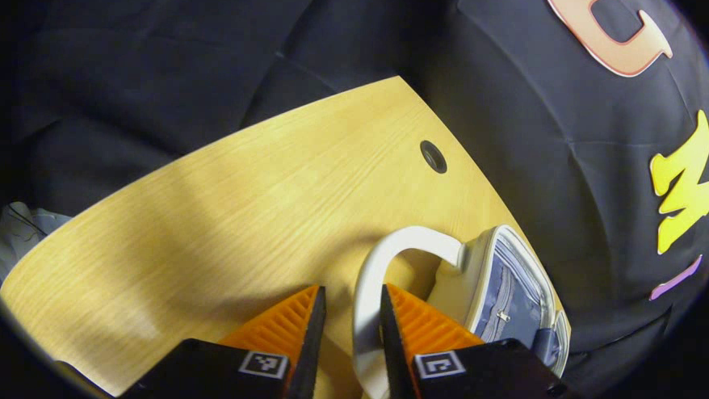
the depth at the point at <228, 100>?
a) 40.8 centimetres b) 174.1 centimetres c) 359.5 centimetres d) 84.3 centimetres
a)
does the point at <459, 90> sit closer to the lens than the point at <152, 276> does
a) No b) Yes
a)
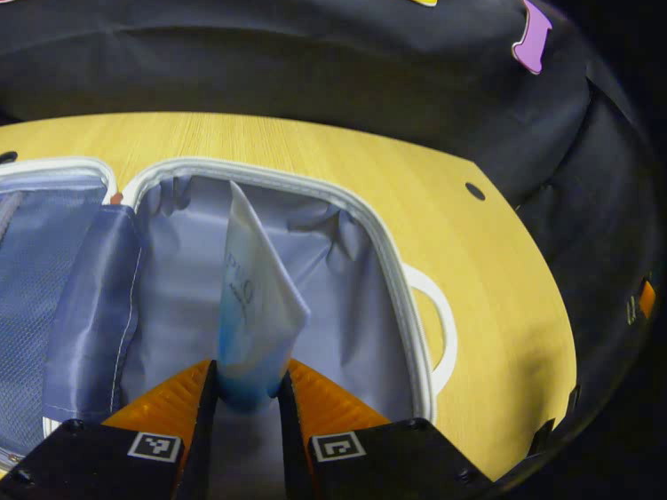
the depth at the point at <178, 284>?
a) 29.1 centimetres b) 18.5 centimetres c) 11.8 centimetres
b)
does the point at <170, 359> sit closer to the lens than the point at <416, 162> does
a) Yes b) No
a)
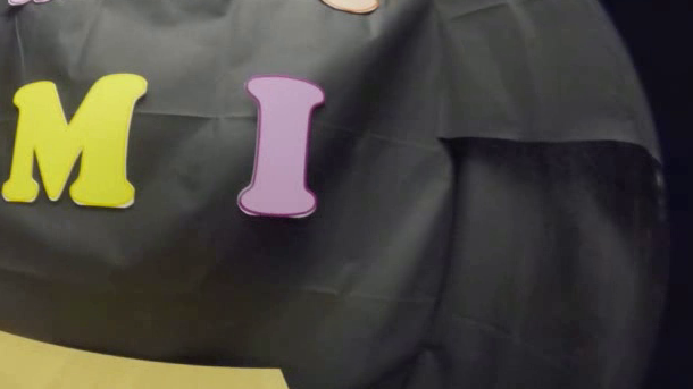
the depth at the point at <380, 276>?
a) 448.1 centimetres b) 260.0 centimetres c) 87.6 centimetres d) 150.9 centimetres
c)
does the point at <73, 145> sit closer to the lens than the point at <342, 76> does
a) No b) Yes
b)
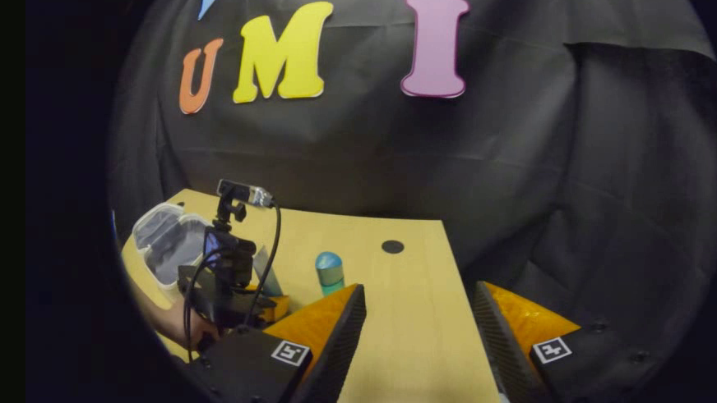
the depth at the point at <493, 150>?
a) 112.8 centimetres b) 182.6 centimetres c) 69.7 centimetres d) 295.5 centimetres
c)
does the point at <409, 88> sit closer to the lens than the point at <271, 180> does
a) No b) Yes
b)
